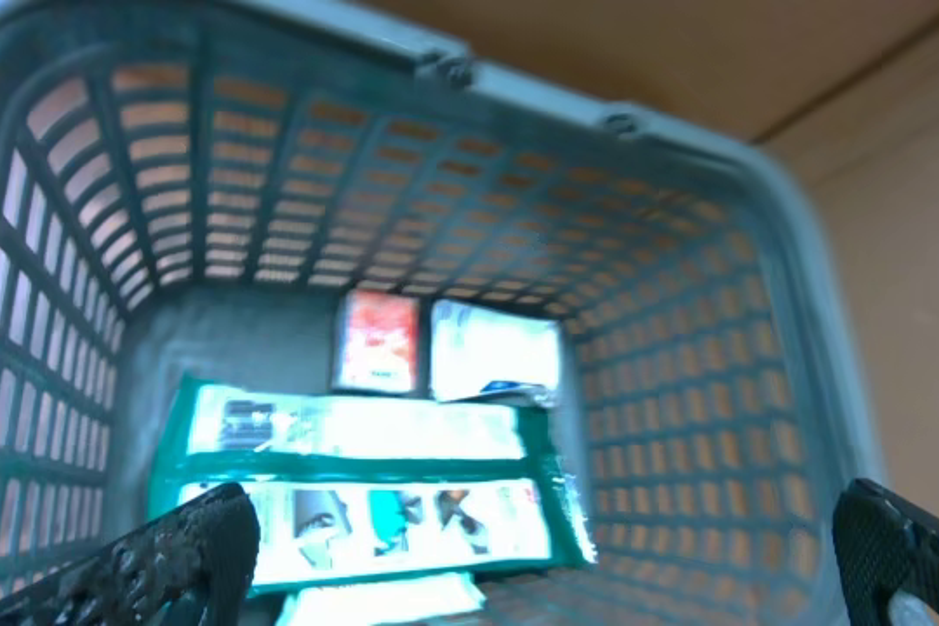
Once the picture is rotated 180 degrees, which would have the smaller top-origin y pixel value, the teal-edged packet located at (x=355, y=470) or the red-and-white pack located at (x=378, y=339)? the teal-edged packet
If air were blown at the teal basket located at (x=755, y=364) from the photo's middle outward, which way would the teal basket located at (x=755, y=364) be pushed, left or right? right
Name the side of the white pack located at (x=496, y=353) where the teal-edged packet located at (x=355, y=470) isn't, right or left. right
